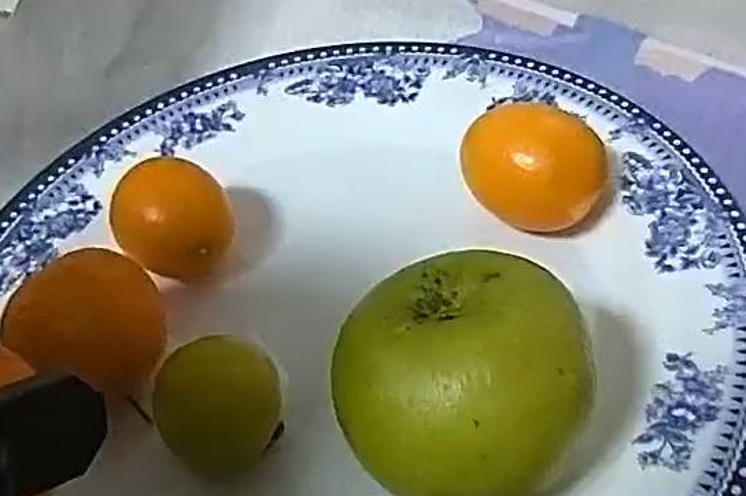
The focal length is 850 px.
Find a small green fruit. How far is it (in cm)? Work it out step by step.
Position in the image: (217, 393)
Opposite edges: (216, 336), (216, 478)
Apparent size = 478 − 336 = 142 px
Physical size ≈ 3.0 cm
Distance = focal length × physical size ÷ apparent size = 850 × 3.0 ÷ 142 = 18.0 cm
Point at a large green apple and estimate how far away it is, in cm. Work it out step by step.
Position in the image: (461, 374)
Opposite edges: (331, 382), (593, 382)
Apparent size = 593 − 331 = 262 px
Physical size ≈ 4.7 cm
Distance = focal length × physical size ÷ apparent size = 850 × 4.7 ÷ 262 = 15.2 cm
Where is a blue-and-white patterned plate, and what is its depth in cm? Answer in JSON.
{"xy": [332, 151], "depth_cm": 24.5}
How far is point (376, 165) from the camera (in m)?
0.239
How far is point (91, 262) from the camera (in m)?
0.186
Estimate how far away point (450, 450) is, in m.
0.140
